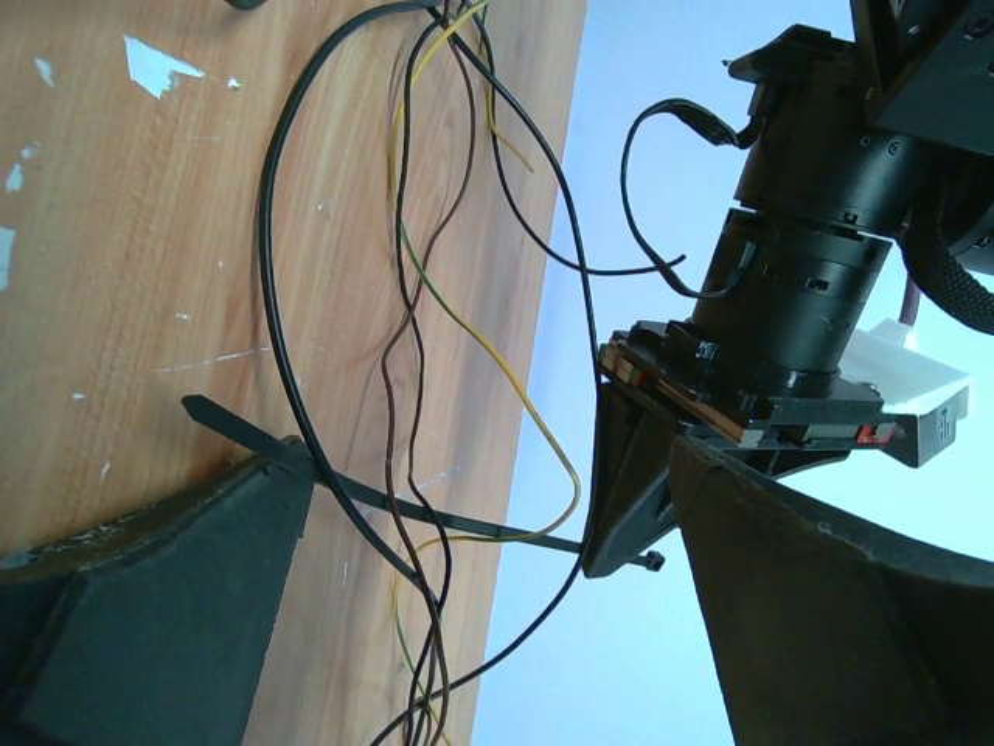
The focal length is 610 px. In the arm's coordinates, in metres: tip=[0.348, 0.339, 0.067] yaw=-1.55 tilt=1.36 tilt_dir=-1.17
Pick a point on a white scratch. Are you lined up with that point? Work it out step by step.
White scratch: pixel (157, 70)
Where the gripper would land if it went straight down: (290, 423)
Error right in the image ~ -0.019 m
Error up in the image ~ 0.084 m
Image right, in the arm's axes = (cos(yaw), sin(yaw)) = (cos(-1.55), sin(-1.55)) = (0.021, -1.000)
Image up, in the arm's axes = (-sin(yaw), cos(yaw)) = (1.000, 0.021)
Move = error right * image right + error up * image up = -0.019 * (0.021, -1.000) + 0.084 * (1.000, 0.021) = (0.084, 0.021) m
Goal = tip + move = (0.348, 0.339) + (0.084, 0.021) = (0.432, 0.360) m
Distance to move = sqrt(0.084**2 + 0.021**2) = 0.087 m
Lined up (within 0.02 m)? 0.087 >= 0.02, so no
